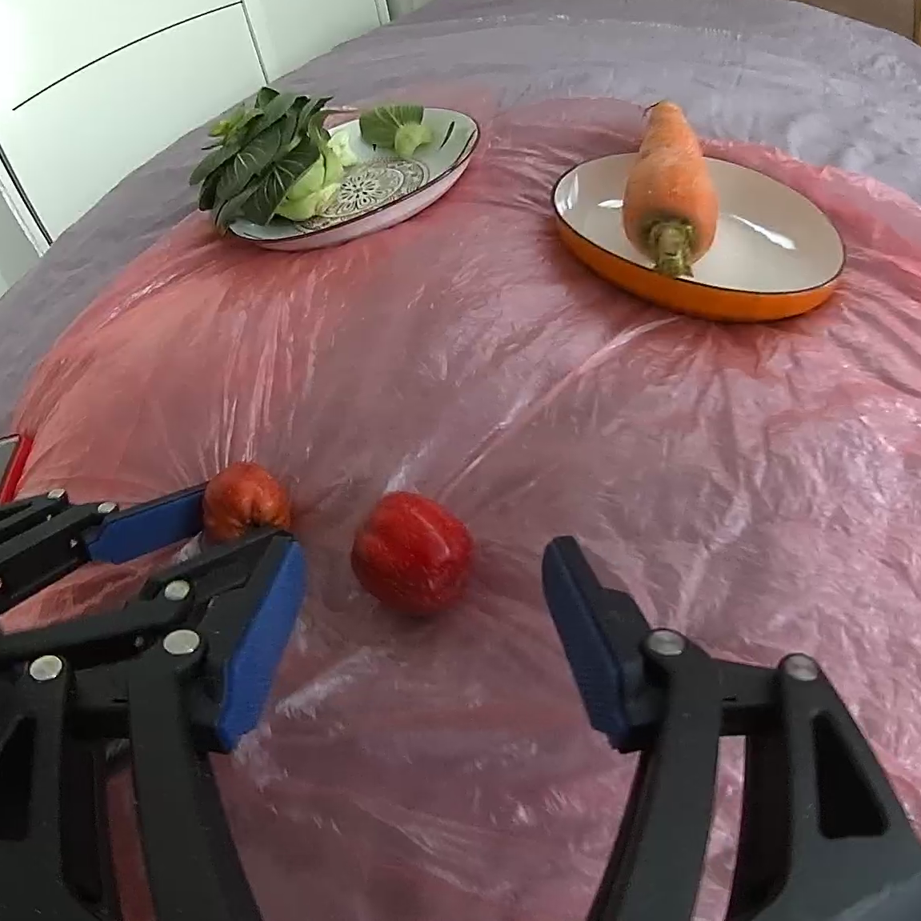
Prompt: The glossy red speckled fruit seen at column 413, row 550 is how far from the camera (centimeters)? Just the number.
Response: 13.0

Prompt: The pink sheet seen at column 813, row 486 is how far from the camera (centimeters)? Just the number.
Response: 12.0

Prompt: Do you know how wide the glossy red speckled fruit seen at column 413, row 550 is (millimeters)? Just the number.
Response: 34

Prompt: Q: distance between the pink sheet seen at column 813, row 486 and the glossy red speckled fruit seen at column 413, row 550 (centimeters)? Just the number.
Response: 12.9

